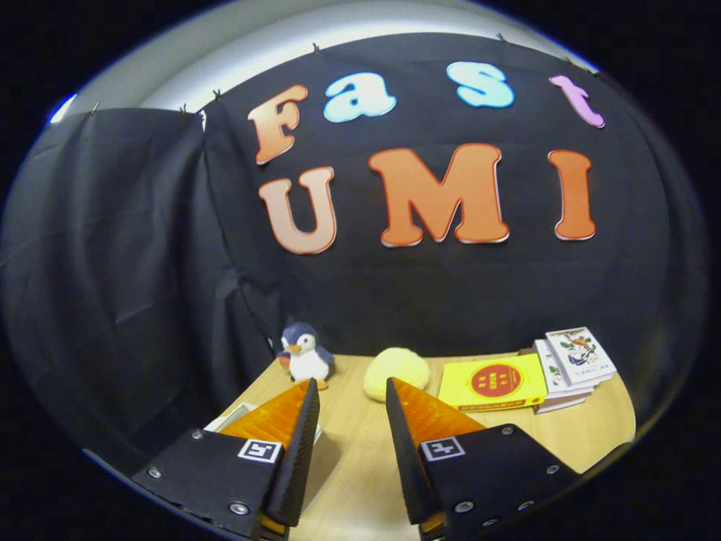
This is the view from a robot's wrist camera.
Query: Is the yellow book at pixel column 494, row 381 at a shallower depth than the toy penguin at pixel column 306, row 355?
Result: yep
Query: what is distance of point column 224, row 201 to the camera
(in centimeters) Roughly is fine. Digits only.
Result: 93
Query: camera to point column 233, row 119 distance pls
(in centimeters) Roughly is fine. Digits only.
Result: 81
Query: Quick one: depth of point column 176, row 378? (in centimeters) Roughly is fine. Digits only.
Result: 65
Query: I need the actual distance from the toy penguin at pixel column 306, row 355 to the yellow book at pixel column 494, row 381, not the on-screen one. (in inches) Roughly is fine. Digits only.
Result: 20
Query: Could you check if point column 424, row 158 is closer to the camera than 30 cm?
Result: nope
